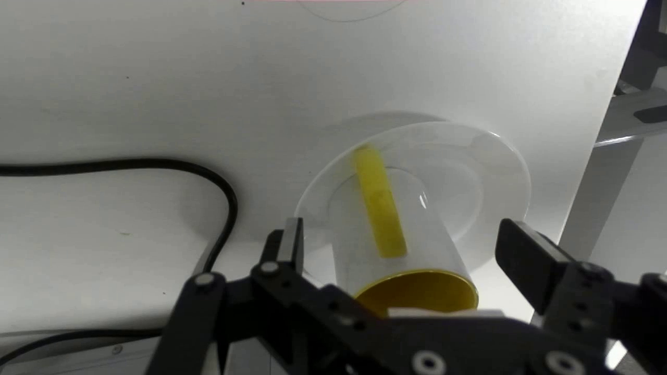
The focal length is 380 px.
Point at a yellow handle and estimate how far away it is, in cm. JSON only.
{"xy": [383, 208], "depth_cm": 19.5}
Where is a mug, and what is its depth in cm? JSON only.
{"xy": [427, 245], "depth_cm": 21.0}
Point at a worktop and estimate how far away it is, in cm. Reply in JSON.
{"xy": [130, 109], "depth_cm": 22.6}
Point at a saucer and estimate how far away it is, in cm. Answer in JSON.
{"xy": [503, 177], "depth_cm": 28.6}
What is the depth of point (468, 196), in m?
0.300
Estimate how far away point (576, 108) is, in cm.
26.0
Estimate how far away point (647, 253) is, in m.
0.596
